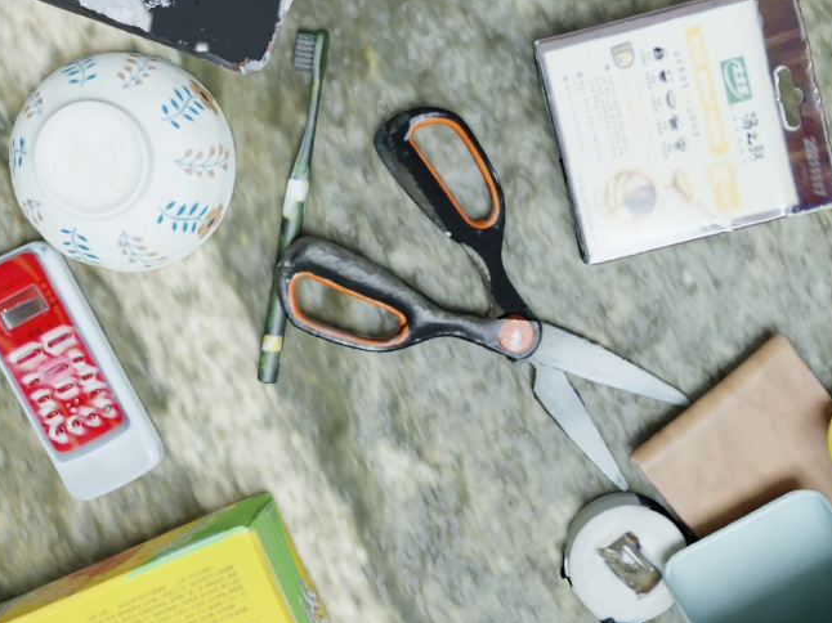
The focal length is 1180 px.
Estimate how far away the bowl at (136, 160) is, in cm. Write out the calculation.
Opposite edges: (8, 160), (236, 160)
True size across the line of sight ~ 11.4 cm
Size in pixels = 236 - 8 = 228 px
Depth = focal length * true size / size in pixels = 1180 * 11.4 / 228 = 59.0 cm
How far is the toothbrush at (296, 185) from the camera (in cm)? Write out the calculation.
Opposite edges: (314, 29), (272, 383)
True size across the line of sight ~ 18.5 cm
Size in pixels = sqrt((314 - 272)**2 + (383 - 29)**2) = 356 px
Depth = focal length * true size / size in pixels = 1180 * 18.5 / 356 = 61.3 cm
